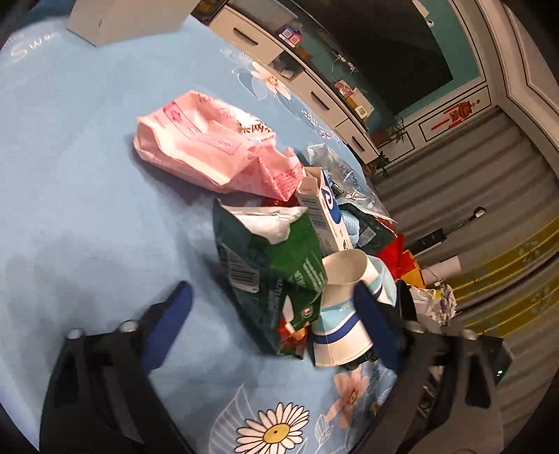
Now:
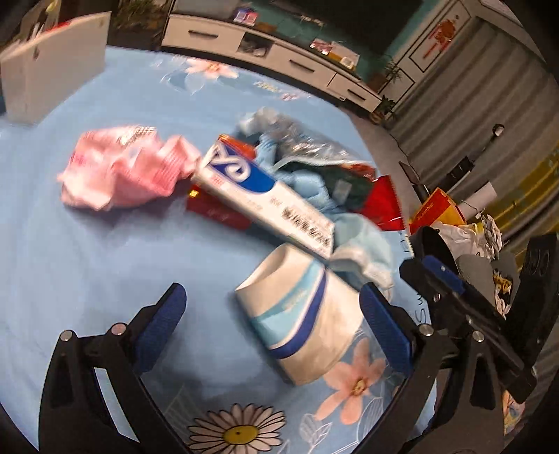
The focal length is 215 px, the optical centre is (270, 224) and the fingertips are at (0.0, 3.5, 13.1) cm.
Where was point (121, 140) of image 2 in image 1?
[241, 124]
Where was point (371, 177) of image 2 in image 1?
[394, 233]
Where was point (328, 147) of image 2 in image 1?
[371, 200]
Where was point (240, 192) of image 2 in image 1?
[330, 218]
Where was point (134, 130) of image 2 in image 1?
[254, 121]
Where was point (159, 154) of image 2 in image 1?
[290, 162]
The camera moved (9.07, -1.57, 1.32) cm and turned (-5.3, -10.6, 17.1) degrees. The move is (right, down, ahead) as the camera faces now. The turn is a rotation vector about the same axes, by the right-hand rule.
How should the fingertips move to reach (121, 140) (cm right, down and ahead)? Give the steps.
Same point in image 1: (241, 124)
Lens distortion: too large to triangulate
Depth by eye ≈ 11.7 cm
Right of the camera ≈ -10.7 cm
Down from the camera ≈ -6.0 cm
Offset = (right, down, depth) - fingertips = (-10.7, -6.0, 11.7) - (0.0, 3.5, 13.1) = (-10.7, -9.5, -1.4) cm
Between the fingers? no
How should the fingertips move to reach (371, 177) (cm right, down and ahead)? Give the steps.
Same point in image 1: (394, 233)
Lens distortion: too large to triangulate
Depth by eye ≈ 19.1 cm
Right of the camera ≈ 9.8 cm
Down from the camera ≈ -4.6 cm
Offset = (right, down, depth) - fingertips = (9.8, -4.6, 19.1) - (0.0, 3.5, 13.1) = (9.8, -8.1, 6.0) cm
Between the fingers? no
